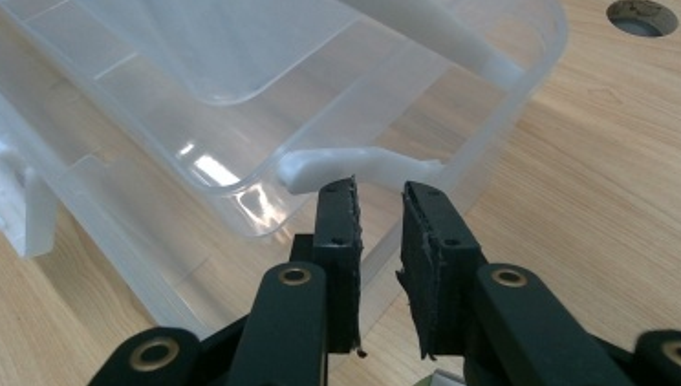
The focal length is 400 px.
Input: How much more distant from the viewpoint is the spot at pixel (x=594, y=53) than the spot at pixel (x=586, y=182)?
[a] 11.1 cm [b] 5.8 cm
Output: [b]
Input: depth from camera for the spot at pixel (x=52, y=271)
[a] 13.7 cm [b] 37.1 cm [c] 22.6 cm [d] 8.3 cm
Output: [c]
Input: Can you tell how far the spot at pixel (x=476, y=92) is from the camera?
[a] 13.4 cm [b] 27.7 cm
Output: [b]
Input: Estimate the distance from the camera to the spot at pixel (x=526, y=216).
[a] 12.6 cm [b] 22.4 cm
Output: [b]
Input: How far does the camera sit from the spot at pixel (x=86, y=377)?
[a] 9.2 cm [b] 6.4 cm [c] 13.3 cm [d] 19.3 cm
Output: [d]
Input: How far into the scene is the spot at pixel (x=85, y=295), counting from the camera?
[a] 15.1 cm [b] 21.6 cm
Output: [b]
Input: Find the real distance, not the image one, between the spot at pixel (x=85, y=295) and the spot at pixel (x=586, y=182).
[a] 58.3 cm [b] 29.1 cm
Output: [b]
